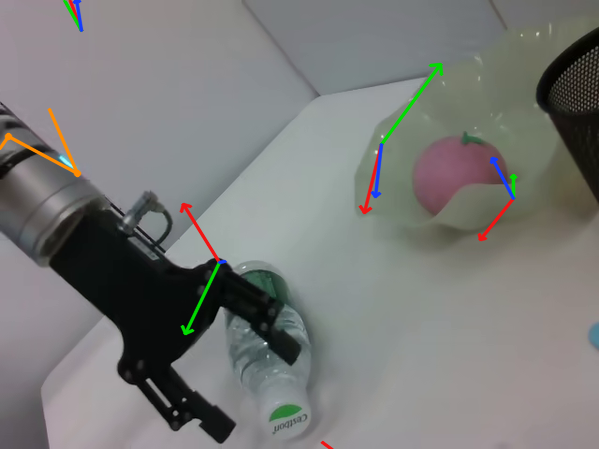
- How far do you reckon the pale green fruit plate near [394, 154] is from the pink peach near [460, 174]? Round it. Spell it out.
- Eleven centimetres.
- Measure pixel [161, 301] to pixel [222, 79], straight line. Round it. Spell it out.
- Sixty-one centimetres.
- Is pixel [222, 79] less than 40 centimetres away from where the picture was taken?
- No.
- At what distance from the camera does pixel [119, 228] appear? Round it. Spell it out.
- Thirty-two centimetres.
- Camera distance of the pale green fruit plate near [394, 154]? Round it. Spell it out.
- Forty-nine centimetres.
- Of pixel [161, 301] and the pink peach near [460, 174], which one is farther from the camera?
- The pink peach near [460, 174].
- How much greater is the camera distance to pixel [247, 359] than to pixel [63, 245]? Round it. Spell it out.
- Six centimetres.
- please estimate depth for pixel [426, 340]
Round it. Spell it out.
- Thirty-seven centimetres.
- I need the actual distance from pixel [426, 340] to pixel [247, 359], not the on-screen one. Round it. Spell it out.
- Twelve centimetres.
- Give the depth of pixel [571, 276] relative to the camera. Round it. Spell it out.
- Thirty-three centimetres.
